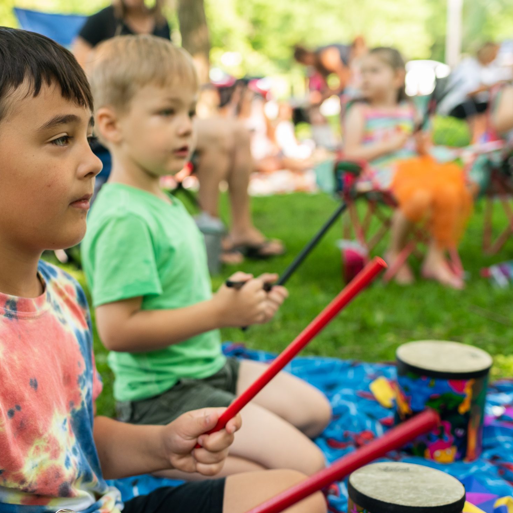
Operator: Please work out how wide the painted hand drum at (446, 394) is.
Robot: approx. 0.15 m
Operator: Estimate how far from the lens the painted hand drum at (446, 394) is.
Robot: approx. 1.47 m
